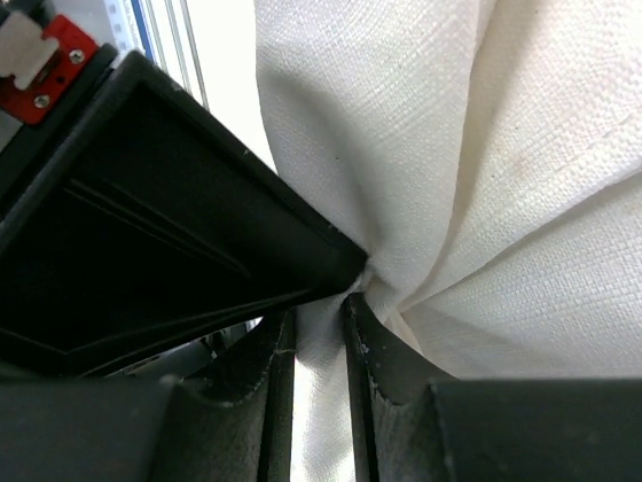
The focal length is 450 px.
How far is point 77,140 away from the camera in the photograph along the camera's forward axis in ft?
0.246

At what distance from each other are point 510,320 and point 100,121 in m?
0.098

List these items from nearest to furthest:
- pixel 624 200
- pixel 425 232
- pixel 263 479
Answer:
pixel 263 479 < pixel 624 200 < pixel 425 232

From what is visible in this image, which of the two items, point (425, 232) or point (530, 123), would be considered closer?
point (530, 123)

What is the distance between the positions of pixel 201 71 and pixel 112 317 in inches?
5.92

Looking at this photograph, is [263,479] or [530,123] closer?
[263,479]

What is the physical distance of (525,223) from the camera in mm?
96

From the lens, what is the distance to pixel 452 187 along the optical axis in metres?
0.109

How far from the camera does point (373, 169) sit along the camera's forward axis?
4.75 inches

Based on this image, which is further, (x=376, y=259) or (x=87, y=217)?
(x=376, y=259)

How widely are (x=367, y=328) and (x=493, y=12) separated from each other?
7.5 centimetres

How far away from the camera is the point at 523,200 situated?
0.096m

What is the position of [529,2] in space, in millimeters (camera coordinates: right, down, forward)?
(40, -46, 85)

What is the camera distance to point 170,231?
93 mm

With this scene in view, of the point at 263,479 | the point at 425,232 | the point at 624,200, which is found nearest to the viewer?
the point at 263,479

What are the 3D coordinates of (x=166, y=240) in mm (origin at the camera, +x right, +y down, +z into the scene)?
(-32, 0, 93)

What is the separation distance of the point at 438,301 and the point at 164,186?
0.080 metres

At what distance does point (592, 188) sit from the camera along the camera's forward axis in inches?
3.29

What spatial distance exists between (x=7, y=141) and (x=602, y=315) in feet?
0.375

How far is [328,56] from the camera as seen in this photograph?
115 mm

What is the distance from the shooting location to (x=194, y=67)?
21.4 cm

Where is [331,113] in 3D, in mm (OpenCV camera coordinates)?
(3, -34, 121)

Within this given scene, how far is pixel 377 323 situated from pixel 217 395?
5.3 cm
